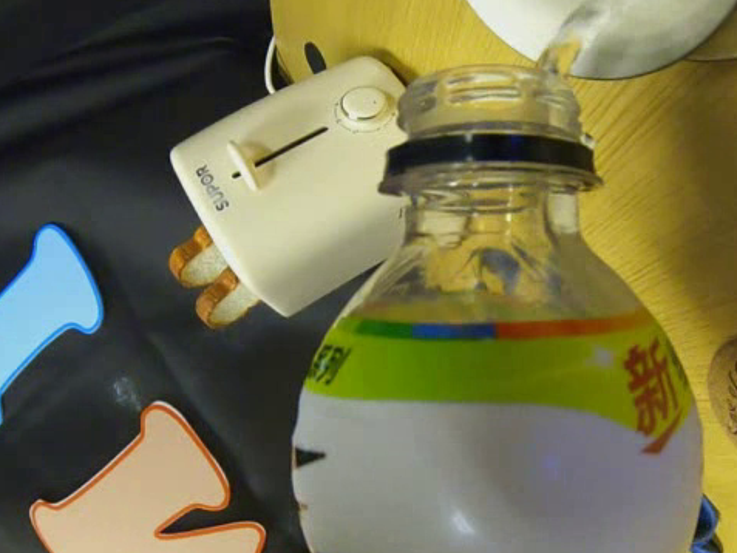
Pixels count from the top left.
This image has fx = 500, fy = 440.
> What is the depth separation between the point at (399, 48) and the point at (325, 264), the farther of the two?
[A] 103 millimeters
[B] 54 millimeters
B
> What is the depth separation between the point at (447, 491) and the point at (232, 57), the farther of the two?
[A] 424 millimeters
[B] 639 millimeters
B
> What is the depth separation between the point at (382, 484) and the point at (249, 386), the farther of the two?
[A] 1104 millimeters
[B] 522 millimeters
B
